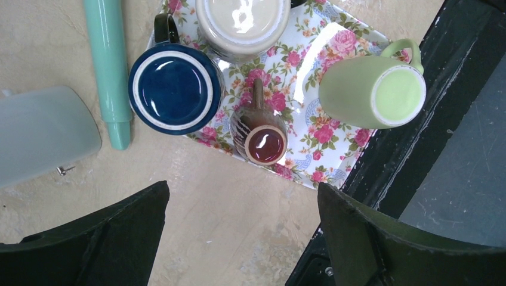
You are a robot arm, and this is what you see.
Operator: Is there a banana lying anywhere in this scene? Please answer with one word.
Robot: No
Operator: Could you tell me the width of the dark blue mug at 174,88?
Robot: 8 cm
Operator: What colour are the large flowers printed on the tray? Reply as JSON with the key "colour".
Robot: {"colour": "pink"}
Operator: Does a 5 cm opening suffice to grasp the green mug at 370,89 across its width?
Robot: no
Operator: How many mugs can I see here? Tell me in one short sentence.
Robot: There are four mugs.
